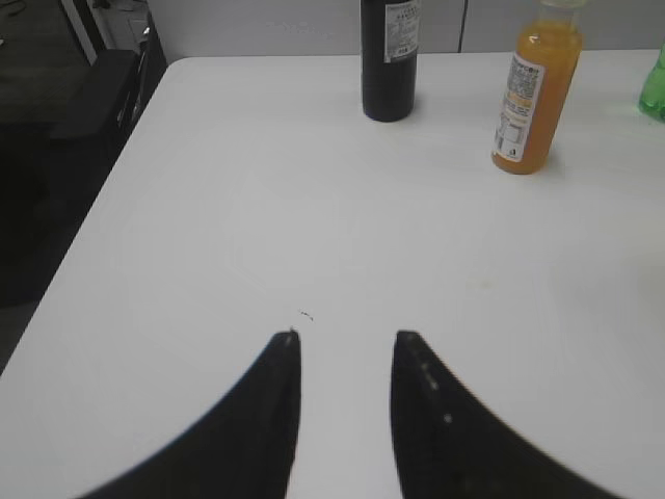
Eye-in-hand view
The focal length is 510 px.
In this image, is the juice bottle near (535, 99) less than 72 centimeters from the tips of the fingers? (yes/no)
Answer: yes
